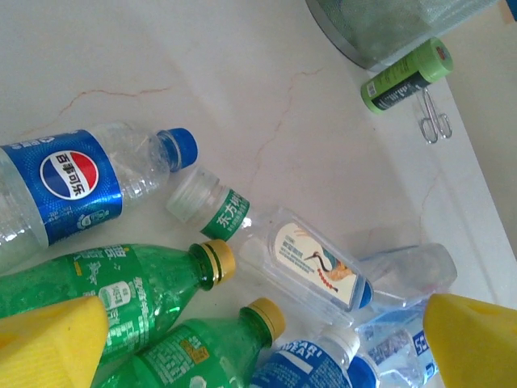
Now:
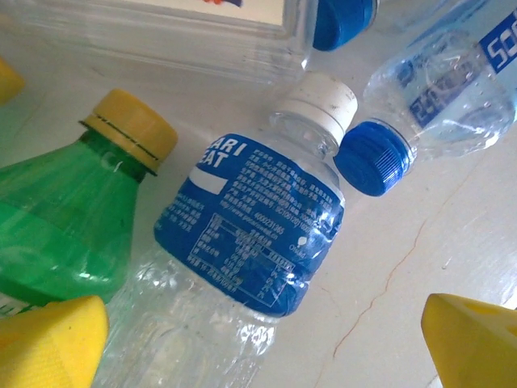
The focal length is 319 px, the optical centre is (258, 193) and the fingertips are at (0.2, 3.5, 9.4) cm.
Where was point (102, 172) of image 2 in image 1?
[249, 336]
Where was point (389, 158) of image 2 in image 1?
[369, 383]
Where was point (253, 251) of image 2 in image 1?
out of view
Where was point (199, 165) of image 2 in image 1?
[293, 352]
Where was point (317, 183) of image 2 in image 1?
[348, 384]
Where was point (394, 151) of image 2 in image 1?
[371, 380]
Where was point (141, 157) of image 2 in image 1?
[271, 335]
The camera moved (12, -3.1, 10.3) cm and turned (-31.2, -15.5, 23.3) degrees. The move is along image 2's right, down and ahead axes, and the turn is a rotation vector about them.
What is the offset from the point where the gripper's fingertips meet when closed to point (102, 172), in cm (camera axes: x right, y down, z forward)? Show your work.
In image 1: (249, 336)
Lens distortion: small
Without the rotation = (249, 336) rotated by (31.2, 15.5, -23.3) degrees = (355, 134)
Shift in x = 355 - 102 = 253 px
Pixels from centre = 355 - 258 = 97 px
Depth = (focal length * move right - pixels from centre * move ahead) / shift = (319 * 12 - 97 * 10.3) / 253 = (3828 - 999.1) / 253 = 2828.9 / 253 = 11.2 cm
Right of the camera = (x - centre x) * depth / focal length = (102 - 258) * 11.2 / 319 = -5.5 cm
Down from the camera = (y - centre y) * depth / focal length = (172 - 193) * 11.2 / 319 = -0.7 cm
From the fingertips = (right, down, depth) - fingertips = (-5.5, -0.7, 11.2) - (0.2, 3.5, 9.4) = (-5.7, -4.2, 1.8) cm
Would the fingertips close on that exact spot? no
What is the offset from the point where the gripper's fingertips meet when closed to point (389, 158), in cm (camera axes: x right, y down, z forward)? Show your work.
In image 1: (369, 383)
Lens distortion: small
Without the rotation = (369, 383) rotated by (31.2, 15.5, -23.3) degrees = (493, 130)
Shift in x = 493 - 389 = 104 px
Pixels from centre = 493 - 258 = 235 px
Depth = (focal length * move right - pixels from centre * move ahead) / shift = (319 * 12 - 235 * 10.3) / 104 = (3828 - 2420.5) / 104 = 1407.5 / 104 = 13.5 cm
Right of the camera = (x - centre x) * depth / focal length = (389 - 258) * 13.5 / 319 = 5.5 cm
Down from the camera = (y - centre y) * depth / focal length = (158 - 193) * 13.5 / 319 = -1.5 cm
From the fingertips = (right, down, depth) - fingertips = (5.5, -1.5, 13.5) - (0.2, 3.5, 9.4) = (5.3, -5.0, 4.1) cm
Would the fingertips close on that exact spot? no
